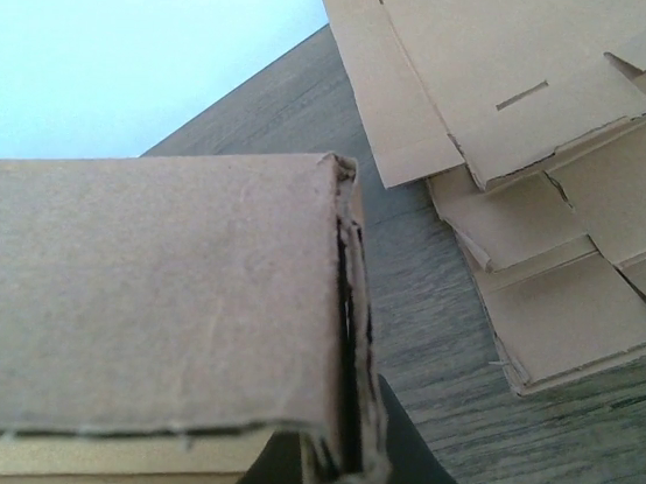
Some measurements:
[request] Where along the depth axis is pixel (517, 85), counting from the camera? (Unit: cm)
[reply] 26.4 cm
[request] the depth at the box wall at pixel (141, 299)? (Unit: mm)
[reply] 113 mm
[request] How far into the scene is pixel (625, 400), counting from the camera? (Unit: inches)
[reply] 7.0 in
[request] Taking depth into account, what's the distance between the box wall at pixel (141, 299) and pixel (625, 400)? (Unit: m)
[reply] 0.185 m
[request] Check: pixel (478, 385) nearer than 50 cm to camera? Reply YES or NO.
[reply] YES
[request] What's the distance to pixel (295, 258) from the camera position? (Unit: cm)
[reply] 11.8 cm
